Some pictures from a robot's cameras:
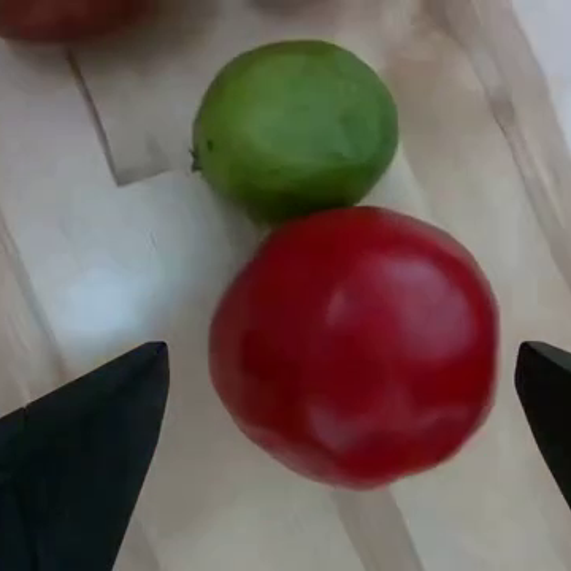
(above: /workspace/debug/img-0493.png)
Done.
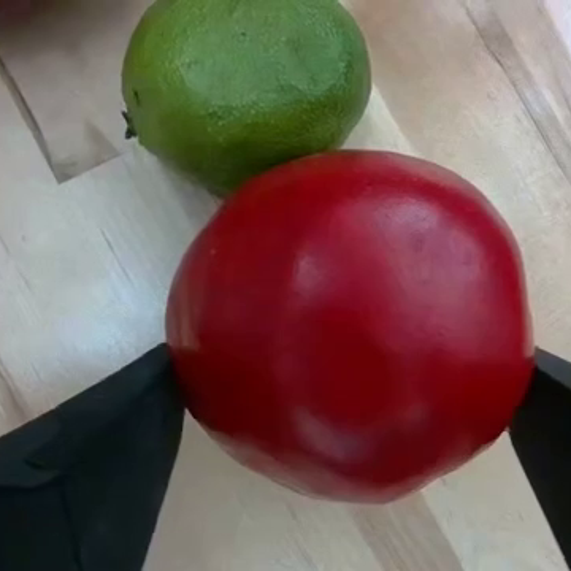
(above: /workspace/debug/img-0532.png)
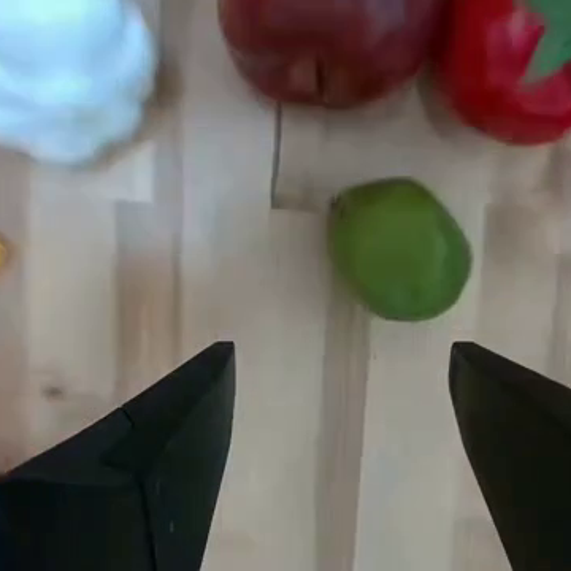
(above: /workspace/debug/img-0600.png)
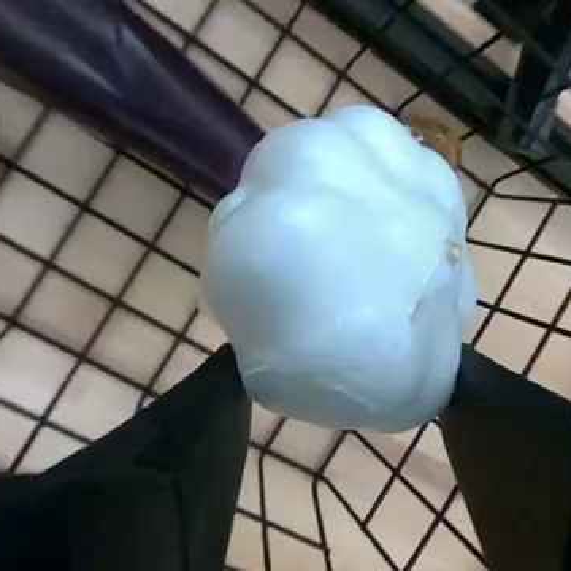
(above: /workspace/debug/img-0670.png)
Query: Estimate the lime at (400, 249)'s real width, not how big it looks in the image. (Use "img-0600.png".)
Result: 4 cm
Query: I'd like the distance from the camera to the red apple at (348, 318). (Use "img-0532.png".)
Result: 8 cm
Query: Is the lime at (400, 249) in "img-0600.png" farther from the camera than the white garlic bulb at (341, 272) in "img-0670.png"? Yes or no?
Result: yes
